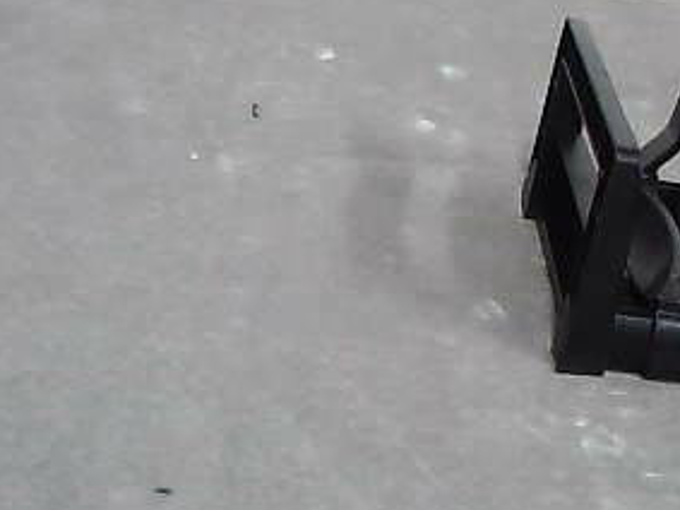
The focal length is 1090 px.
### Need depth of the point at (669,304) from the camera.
0.353 m.

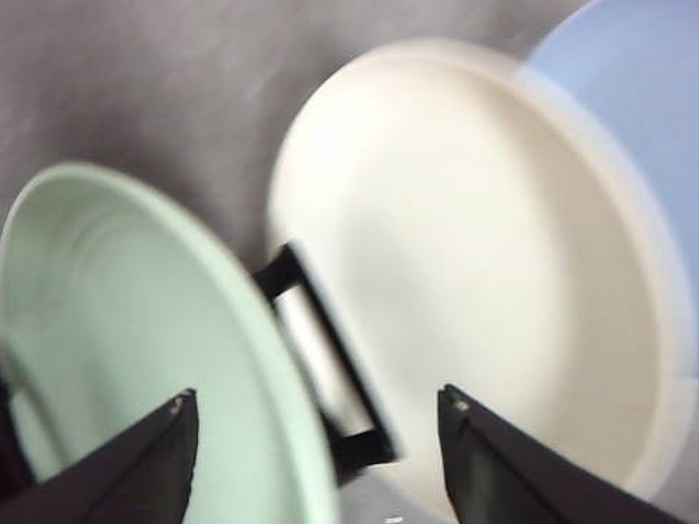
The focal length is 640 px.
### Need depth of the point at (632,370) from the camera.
0.211 m.

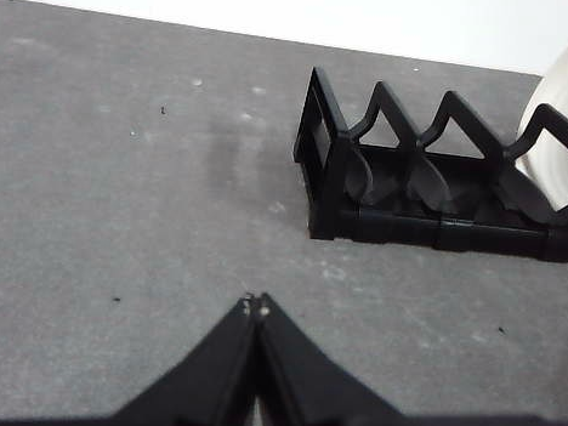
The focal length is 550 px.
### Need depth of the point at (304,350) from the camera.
0.099 m.

